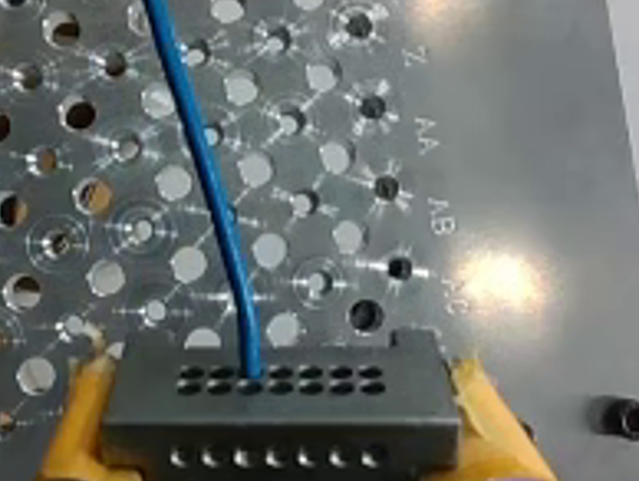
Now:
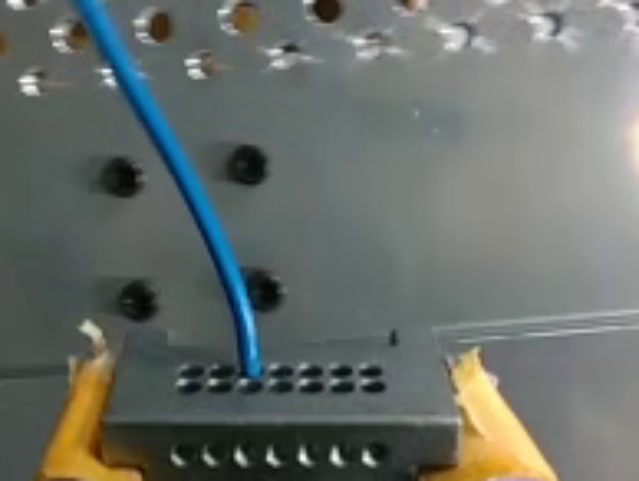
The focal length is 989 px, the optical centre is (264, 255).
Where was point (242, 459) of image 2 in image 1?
moved
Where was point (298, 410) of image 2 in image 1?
moved
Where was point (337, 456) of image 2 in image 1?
moved
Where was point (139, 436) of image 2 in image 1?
moved
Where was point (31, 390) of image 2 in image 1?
out of view
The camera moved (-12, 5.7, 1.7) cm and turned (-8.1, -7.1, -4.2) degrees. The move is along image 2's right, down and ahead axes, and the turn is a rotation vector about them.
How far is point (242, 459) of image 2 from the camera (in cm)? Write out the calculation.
Same point in image 1: it moved, so can't triangulate
Estimated depth ≈ 12.3 cm
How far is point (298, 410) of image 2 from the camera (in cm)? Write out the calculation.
Same point in image 1: it moved, so can't triangulate
Estimated depth ≈ 12.3 cm
